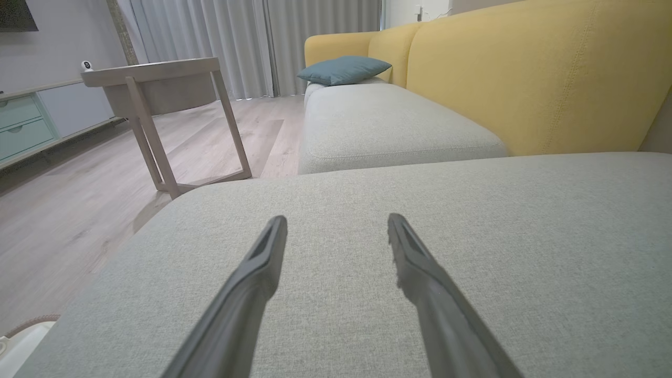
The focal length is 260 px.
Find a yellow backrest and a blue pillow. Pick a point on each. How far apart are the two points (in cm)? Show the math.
Yellow backrest: pixel (549, 69), depth ≈ 57.0 cm
Blue pillow: pixel (346, 70), depth ≈ 160.0 cm
Offset in the image plane ≈ 66.7 cm
Depth offset = 160.0 − 57.0 = 103.0 cm
Straight-line distance = √(offset in the image plane² + depth offset²) = √(66.7² + 103.0²) = 122.7 cm
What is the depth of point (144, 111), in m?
0.788
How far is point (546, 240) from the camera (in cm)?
26.9
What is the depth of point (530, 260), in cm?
24.9
